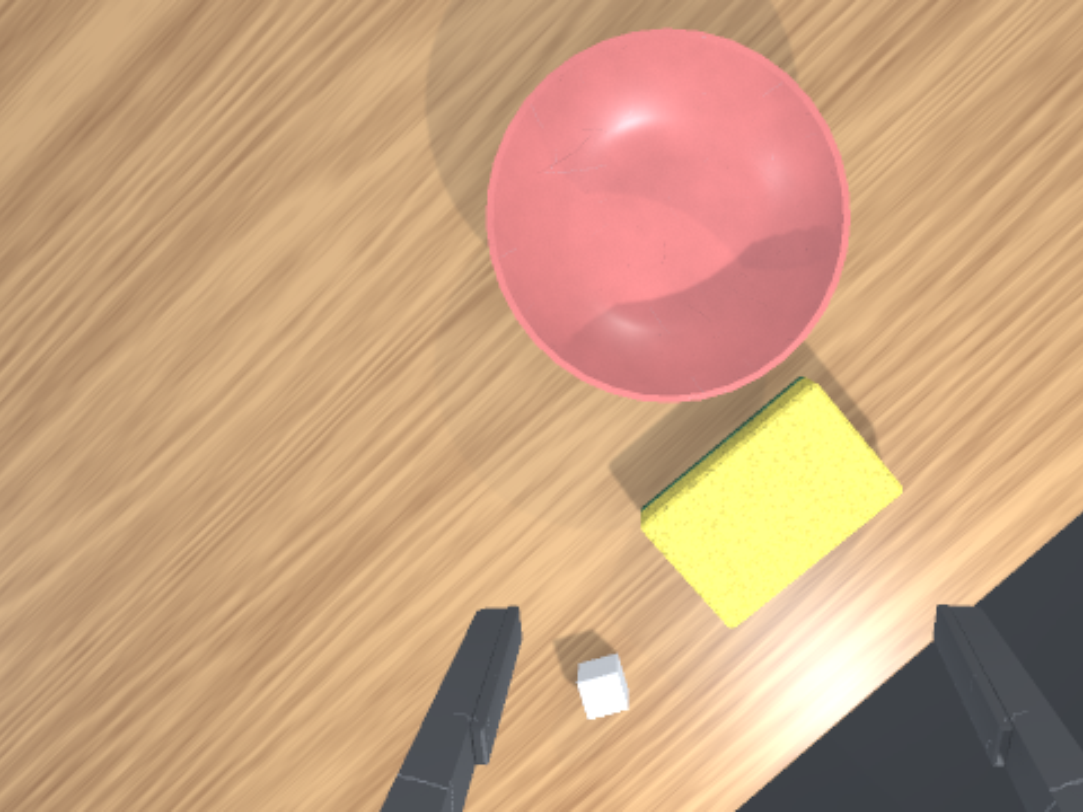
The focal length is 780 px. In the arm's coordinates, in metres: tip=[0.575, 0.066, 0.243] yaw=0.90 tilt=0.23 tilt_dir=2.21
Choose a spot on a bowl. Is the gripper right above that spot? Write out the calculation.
Bowl: at (668, 215)
Where the gripper would land: (668, 421)
Gap right in the image ~ 0.001 m
Gap up in the image ~ 0.098 m
Image right, in the arm's axes = (cos(yaw), sin(yaw)) = (cos(0.90), sin(0.90)) = (0.622, 0.783)
Image up, in the arm's axes = (-sin(yaw), cos(yaw)) = (-0.783, 0.622)
Move = gap right * image right + gap up * image up = 0.001 * (0.622, 0.783) + 0.098 * (-0.783, 0.622) = (-0.076, 0.062) m
Target = tip + move = (0.575, 0.066) + (-0.076, 0.062) = (0.499, 0.128) m
Distance to move = sqrt((-0.076)**2 + 0.062**2) = 0.098 m
Lined up (within 0.02 m)? 0.098 >= 0.02, so no
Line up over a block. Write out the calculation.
Block: at (603, 686)
Where the gripper would land: (668, 421)
Gap right in the image ~ -0.034 m
Gap up in the image ~ -0.126 m
Image right, in the arm's axes = (cos(yaw), sin(yaw)) = (cos(0.90), sin(0.90)) = (0.622, 0.783)
Image up, in the arm's axes = (-sin(yaw), cos(yaw)) = (-0.783, 0.622)
Move = gap right * image right + gap up * image up = -0.034 * (0.622, 0.783) + (-0.126) * (-0.783, 0.622) = (0.078, -0.105) m
Target = tip + move = (0.575, 0.066) + (0.078, -0.105) = (0.653, -0.039) m
Distance to move = sqrt(0.078**2 + (-0.105)**2) = 0.131 m
Already lined up (within 0.02 m)? 0.131 >= 0.02, so no
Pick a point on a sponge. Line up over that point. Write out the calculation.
Sponge: at (768, 501)
Where the gripper would land: (668, 421)
Gap right in the image ~ 0.045 m
Gap up in the image ~ -0.034 m
Image right, in the arm's axes = (cos(yaw), sin(yaw)) = (cos(0.90), sin(0.90)) = (0.622, 0.783)
Image up, in the arm's axes = (-sin(yaw), cos(yaw)) = (-0.783, 0.622)
Move = gap right * image right + gap up * image up = 0.045 * (0.622, 0.783) + (-0.034) * (-0.783, 0.622) = (0.055, 0.014) m
Target = tip + move = (0.575, 0.066) + (0.055, 0.014) = (0.630, 0.080) m
Distance to move = sqrt(0.055**2 + 0.014**2) = 0.057 m
Already lined up (within 0.02 m)? 0.057 >= 0.02, so no
